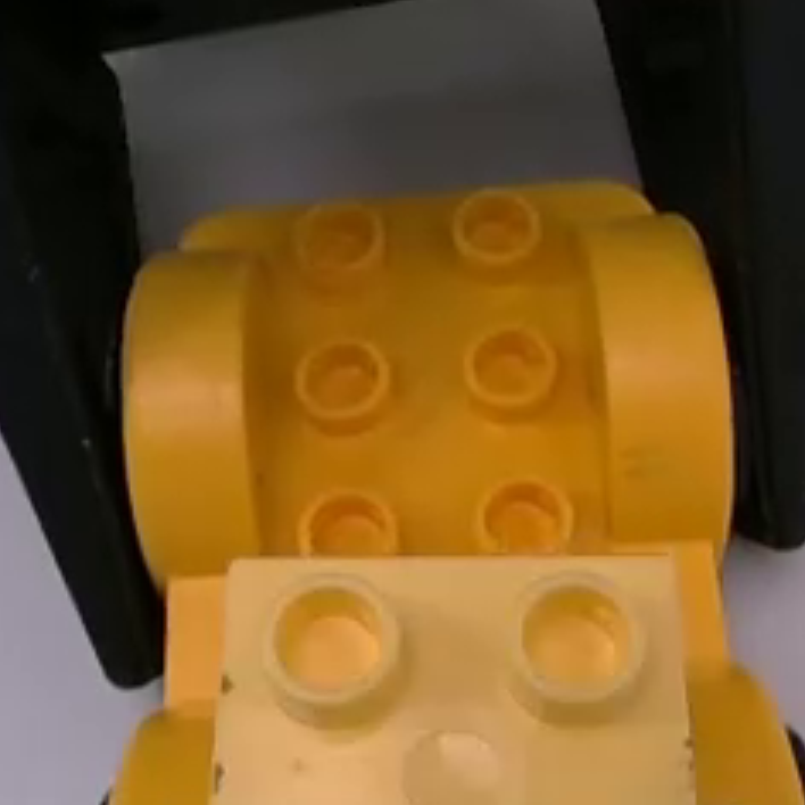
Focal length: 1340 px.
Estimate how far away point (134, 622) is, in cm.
12.6
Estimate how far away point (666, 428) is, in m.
0.12
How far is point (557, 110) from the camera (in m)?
0.17
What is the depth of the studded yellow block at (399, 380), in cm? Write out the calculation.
Physical size: about 5.4 cm
Endpoints: (124, 396), (723, 363)
Apparent size = sqrt((723 - 124)^2 + (396 - 363)^2) = 600 px
Distance from the camera = focal length * physical size / apparent size = 1340 * 5.4 / 600 = 12.1 cm
